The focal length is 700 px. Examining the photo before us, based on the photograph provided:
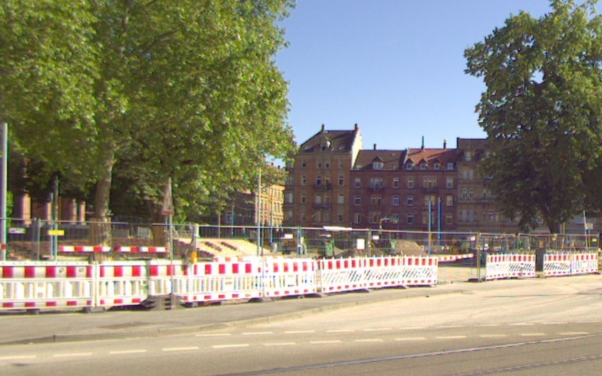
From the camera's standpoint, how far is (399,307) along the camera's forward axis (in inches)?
606

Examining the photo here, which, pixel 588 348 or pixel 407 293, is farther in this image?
pixel 407 293

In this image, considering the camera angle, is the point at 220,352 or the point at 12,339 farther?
the point at 12,339

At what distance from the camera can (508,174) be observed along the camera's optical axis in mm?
54439

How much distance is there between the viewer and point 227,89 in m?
29.8

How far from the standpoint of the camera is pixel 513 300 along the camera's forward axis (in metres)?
16.7

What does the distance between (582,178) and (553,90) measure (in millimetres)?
7377

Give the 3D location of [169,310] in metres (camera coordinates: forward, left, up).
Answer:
(14.81, 2.56, -2.39)

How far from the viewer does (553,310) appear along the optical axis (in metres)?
14.0

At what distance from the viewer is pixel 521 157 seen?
5378 cm

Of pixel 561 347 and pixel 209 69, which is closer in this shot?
pixel 561 347

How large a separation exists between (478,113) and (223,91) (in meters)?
35.7

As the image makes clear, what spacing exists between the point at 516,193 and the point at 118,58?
1463 inches

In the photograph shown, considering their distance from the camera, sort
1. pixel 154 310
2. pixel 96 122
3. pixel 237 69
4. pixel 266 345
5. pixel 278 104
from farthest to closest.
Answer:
pixel 278 104, pixel 96 122, pixel 237 69, pixel 154 310, pixel 266 345

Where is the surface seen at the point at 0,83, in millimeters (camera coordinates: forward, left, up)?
(29623, 11145, 3752)

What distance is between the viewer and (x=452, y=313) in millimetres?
13767

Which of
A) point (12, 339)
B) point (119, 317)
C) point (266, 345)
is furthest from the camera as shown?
point (119, 317)

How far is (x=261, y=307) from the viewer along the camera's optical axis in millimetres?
15099

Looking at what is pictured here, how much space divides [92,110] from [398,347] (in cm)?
2170

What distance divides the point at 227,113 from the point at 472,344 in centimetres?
2536

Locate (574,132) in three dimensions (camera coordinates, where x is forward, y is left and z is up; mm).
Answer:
(48393, -19715, 3951)

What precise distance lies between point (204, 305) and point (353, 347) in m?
7.02

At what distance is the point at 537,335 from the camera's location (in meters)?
10.1
